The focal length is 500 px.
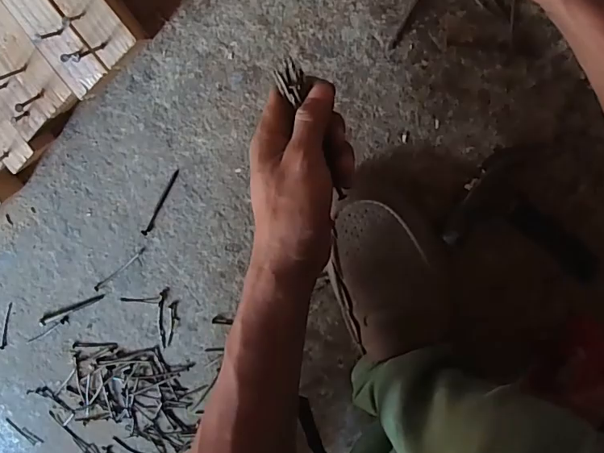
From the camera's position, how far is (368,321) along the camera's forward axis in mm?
427

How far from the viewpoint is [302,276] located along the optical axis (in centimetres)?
31.6

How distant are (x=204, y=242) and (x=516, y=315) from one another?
327 mm

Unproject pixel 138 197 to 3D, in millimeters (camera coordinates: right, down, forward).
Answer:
(-159, -25, 464)

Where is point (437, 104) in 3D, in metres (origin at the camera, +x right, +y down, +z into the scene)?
(0.121, -0.107, 0.422)

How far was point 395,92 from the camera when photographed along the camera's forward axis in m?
0.419

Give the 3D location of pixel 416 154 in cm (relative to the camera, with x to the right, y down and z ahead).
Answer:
(10.5, -6.4, 44.3)

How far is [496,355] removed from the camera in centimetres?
48.9

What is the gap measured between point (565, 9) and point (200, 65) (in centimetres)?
29.8

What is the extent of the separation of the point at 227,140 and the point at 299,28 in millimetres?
119

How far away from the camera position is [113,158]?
0.447m

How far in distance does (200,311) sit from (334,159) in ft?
0.854

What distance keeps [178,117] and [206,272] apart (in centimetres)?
16.0

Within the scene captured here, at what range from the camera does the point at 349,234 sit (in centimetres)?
42.9

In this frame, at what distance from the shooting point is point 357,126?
1.423 feet

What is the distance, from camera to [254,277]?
31.3 cm

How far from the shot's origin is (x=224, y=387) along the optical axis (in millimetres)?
316
